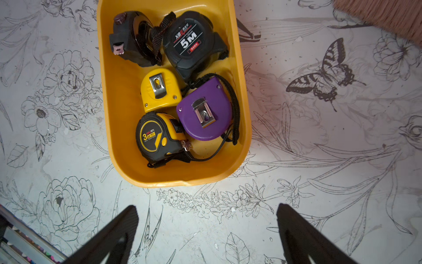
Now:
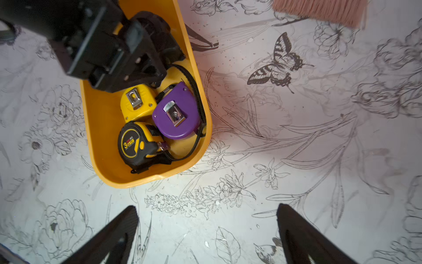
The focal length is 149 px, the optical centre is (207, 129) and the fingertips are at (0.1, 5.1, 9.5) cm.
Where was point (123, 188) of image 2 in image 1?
[143, 187]
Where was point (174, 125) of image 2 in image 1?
[201, 125]
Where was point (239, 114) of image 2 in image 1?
[271, 123]
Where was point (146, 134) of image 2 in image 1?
[170, 131]
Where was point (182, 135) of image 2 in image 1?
[209, 138]
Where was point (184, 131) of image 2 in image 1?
[212, 133]
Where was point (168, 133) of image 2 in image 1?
[193, 132]
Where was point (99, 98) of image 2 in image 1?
[118, 77]
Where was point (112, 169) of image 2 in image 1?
[130, 162]
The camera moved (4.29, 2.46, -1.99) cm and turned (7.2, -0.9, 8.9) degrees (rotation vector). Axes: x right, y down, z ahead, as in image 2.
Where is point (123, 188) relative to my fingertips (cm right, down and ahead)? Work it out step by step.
Same point in image 1: (143, 187)
Lens distortion: small
Corrected for the turn = (143, 187) rotated by (-7.2, 0.9, -8.9) degrees = (154, 219)
Disparity in x = 154 - 123 = 31 px
Pixels from centre = 154 - 207 = -53 px
Depth = (focal length * move right - pixels from centre * move ahead) / disparity = (149 * 4.29 - (-53) * (-1.99)) / 31 = (639.21 - 105.47) / 31 = 533.74 / 31 = 17.2 cm
Right of the camera: about -9.7 cm
Down from the camera: about 6.4 cm
Offset = (right, down, depth) - fingertips = (-9.7, 6.4, 17.2) - (0.1, 5.1, 9.5) = (-9.8, 1.3, 7.7) cm
Is that point where the fingertips would close? no
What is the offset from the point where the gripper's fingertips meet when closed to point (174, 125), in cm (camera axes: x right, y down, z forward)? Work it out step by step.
Same point in image 1: (201, 125)
Lens distortion: small
Corrected for the turn = (201, 125) rotated by (-7.2, 0.9, -8.9) degrees = (204, 144)
Disparity in x = 204 - 174 = 30 px
Pixels from centre = 204 - 207 = -3 px
Depth = (focal length * move right - pixels from centre * move ahead) / disparity = (149 * 4.29 - (-3) * (-1.99)) / 30 = (639.21 - 5.97) / 30 = 633.24 / 30 = 21.1 cm
Right of the camera = (x - centre x) * depth / focal length = (174 - 207) * 21.1 / 149 = -4.7 cm
Down from the camera = (y - centre y) * depth / focal length = (125 - 129) * 21.1 / 149 = -0.6 cm
Offset = (right, down, depth) - fingertips = (-4.7, -0.6, 21.1) - (0.1, 5.1, 9.5) = (-4.8, -5.7, 11.6) cm
Is that point where the fingertips would close? no
